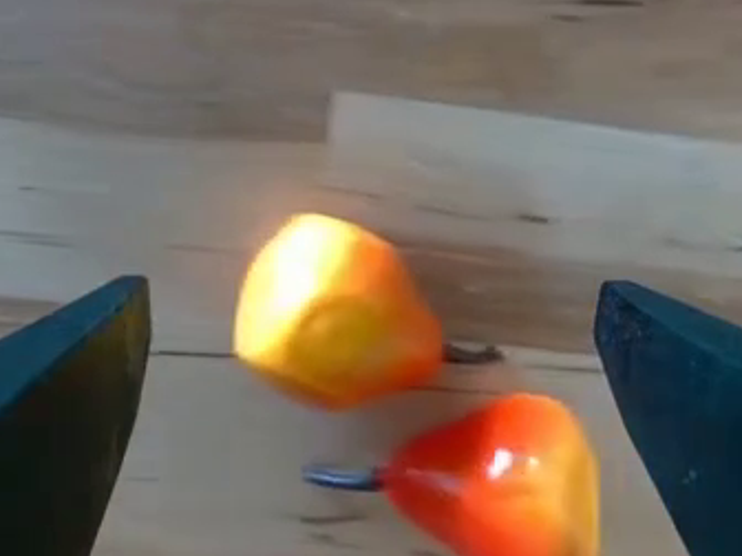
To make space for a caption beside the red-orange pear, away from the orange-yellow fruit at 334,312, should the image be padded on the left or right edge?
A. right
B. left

A. right

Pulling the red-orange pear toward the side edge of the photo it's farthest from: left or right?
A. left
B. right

A. left

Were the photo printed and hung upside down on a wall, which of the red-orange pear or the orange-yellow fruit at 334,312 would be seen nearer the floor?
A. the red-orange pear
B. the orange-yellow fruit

B. the orange-yellow fruit

